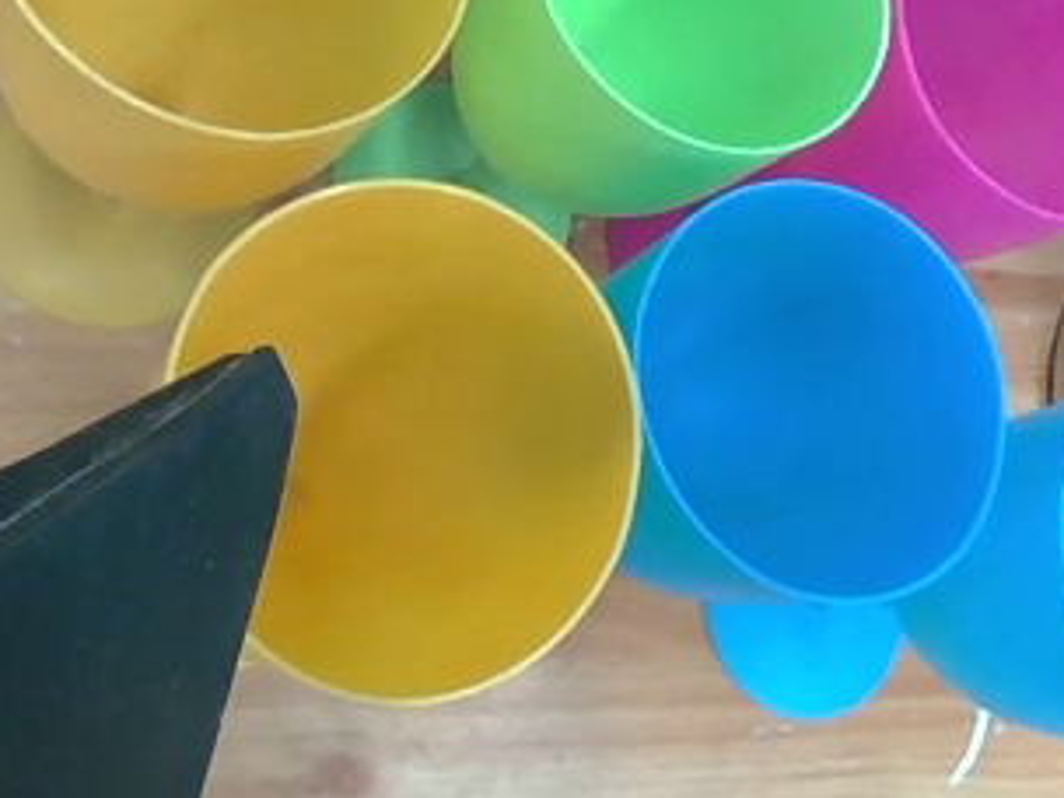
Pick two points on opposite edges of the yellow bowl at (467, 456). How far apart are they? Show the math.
Real size: about 8.5 cm
Opposite edges: (341, 186), (497, 680)
Size in pixels = sqrt((497 - 341)^2 + (680 - 186)^2) = 518 px
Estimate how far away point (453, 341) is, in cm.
27.6
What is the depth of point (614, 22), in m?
0.357
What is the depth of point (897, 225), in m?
0.279
